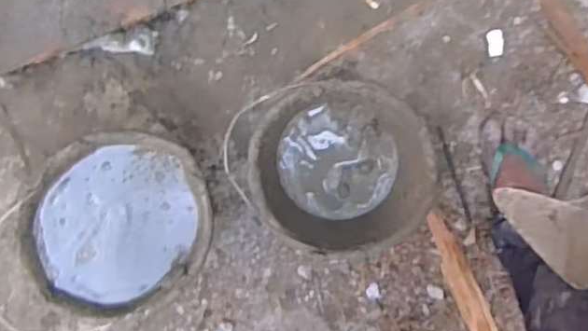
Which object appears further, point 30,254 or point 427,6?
point 427,6

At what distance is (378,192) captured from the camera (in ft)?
3.73

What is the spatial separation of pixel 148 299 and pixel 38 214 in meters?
0.22

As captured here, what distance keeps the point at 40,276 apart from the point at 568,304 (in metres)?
0.78

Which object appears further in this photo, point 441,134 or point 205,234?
point 441,134

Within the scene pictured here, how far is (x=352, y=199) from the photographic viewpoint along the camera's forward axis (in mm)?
1144

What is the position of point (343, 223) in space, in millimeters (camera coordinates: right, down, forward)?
(92, 104, 1152)

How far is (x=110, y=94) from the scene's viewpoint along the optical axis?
1.19 metres

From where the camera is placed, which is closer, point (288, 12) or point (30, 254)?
point (30, 254)

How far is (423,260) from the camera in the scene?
1237mm

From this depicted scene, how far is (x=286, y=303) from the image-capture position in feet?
4.08

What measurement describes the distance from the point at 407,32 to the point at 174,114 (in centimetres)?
45.5

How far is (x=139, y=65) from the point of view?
117.3 centimetres

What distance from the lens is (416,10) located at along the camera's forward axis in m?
1.17

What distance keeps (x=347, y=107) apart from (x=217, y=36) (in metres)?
0.27

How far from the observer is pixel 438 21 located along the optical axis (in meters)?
1.17

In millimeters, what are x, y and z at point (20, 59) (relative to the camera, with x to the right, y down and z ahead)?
(-441, -172, 1070)

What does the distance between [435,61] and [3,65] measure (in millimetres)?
741

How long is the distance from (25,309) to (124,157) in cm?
42.9

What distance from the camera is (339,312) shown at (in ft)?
4.09

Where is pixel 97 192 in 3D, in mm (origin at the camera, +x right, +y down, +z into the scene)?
(-309, 43, 1039)
